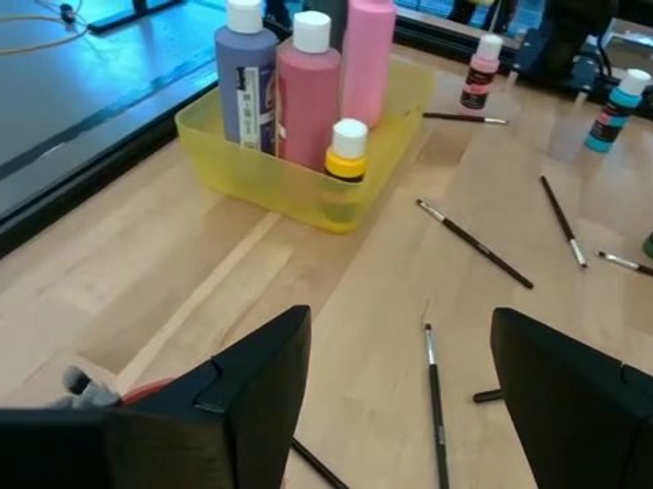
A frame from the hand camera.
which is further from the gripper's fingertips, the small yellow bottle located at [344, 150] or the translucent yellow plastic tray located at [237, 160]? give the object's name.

The translucent yellow plastic tray.

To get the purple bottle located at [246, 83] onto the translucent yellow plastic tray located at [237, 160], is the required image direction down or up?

Down.

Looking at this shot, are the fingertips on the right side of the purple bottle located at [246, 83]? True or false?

True.

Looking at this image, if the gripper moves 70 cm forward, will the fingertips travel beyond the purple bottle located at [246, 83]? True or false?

True.

